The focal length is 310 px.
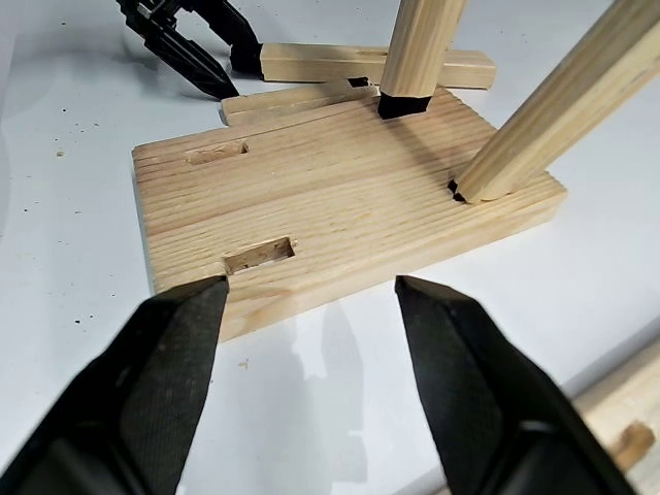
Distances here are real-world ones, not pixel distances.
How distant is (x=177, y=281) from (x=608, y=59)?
18.8 cm

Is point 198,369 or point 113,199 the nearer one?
point 198,369

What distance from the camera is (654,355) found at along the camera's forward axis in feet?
0.458

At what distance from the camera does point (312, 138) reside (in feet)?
0.664

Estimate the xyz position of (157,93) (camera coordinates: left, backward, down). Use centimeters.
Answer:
(14.2, -26.5, -14.6)

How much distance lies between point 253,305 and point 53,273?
120mm

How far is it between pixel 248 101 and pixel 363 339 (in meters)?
0.203

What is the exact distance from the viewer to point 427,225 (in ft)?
0.538

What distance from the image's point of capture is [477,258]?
180mm

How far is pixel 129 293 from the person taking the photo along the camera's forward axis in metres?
0.165

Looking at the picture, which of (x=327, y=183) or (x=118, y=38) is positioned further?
(x=118, y=38)

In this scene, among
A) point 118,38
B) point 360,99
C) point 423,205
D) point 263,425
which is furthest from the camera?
point 118,38

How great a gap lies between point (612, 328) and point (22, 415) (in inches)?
10.95

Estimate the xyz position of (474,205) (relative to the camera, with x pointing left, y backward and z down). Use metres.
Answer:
(-0.082, -0.172, -0.033)

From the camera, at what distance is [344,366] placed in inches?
5.75

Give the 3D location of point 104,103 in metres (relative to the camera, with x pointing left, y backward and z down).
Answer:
(0.180, -0.255, -0.133)

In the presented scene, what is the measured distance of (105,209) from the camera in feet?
0.640

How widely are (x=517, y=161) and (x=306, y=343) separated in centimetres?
13.2

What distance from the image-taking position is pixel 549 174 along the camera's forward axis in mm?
184

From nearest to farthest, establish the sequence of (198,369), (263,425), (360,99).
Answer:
(198,369), (263,425), (360,99)

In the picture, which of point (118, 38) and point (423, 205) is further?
point (118, 38)

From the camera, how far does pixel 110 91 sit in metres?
0.266

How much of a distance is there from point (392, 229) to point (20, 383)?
0.617 ft
